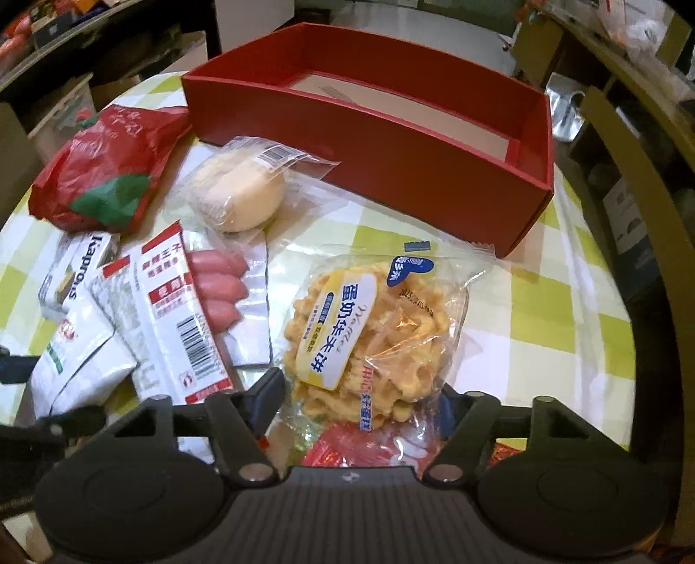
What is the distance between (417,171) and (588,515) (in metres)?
0.187

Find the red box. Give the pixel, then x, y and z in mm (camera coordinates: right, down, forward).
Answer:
(391, 143), at (24, -92, 173)

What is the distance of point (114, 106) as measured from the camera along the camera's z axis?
184mm

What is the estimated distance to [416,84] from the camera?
0.936ft

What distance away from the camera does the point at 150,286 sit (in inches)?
5.90

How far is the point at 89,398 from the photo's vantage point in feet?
0.428

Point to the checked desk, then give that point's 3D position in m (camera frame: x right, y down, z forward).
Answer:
(542, 303), at (0.131, 0.002, 0.194)

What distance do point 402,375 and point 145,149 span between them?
0.245 meters

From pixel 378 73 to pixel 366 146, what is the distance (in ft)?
0.627

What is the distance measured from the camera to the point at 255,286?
18.7 centimetres

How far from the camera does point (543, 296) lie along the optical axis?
19.6 cm

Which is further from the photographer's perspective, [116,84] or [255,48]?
[116,84]

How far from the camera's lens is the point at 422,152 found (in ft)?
0.553

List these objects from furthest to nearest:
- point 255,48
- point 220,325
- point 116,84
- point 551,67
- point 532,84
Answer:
point 532,84 → point 551,67 → point 116,84 → point 255,48 → point 220,325

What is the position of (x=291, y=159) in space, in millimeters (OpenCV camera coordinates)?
(-36, -85, 179)

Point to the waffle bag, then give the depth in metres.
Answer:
[369, 339], 0.126 metres

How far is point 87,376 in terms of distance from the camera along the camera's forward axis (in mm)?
134

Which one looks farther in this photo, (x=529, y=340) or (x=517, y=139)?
(x=517, y=139)

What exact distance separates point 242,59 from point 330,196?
0.178 meters

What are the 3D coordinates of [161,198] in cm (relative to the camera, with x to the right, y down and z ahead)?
(-15.1, -8.2, 21.6)

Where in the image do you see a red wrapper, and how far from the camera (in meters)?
(356, 451), 0.123 meters
